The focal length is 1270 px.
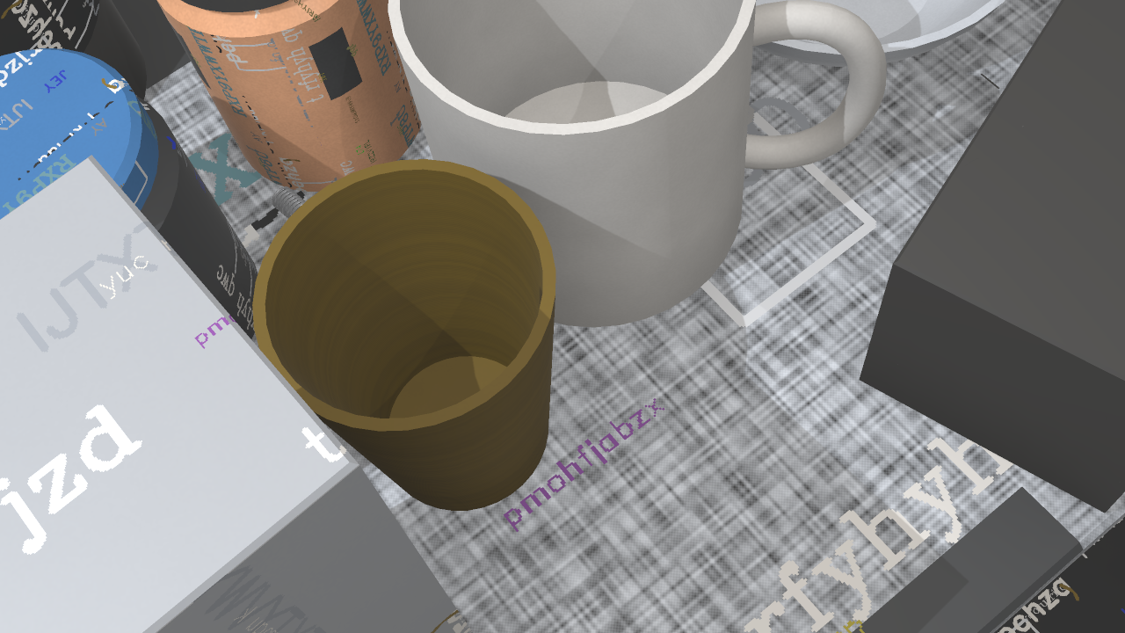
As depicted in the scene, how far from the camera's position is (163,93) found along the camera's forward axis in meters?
0.44

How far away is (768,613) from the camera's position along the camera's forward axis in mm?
340

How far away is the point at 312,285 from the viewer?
12.50 inches

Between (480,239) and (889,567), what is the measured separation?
14.1 cm

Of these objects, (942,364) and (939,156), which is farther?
(939,156)

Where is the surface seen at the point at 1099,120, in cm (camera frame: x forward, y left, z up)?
(31.7, -13.4, 4.9)

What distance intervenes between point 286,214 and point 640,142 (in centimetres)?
14.8

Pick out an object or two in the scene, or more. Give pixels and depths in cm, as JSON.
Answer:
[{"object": "mug", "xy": [639, 170], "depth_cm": 31.1}]

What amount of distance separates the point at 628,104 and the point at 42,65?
7.06 inches

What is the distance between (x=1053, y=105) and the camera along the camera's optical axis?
32.0 centimetres

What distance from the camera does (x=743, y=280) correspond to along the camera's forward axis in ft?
1.26

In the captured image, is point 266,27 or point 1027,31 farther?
point 1027,31

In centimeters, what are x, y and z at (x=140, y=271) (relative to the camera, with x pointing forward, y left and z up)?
(18.5, 6.2, 0.7)

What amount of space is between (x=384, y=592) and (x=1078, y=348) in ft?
0.57

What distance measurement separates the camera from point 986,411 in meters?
0.34

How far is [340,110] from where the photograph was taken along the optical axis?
1.228ft

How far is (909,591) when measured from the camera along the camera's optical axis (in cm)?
33.9

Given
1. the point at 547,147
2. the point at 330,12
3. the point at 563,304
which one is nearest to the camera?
the point at 547,147
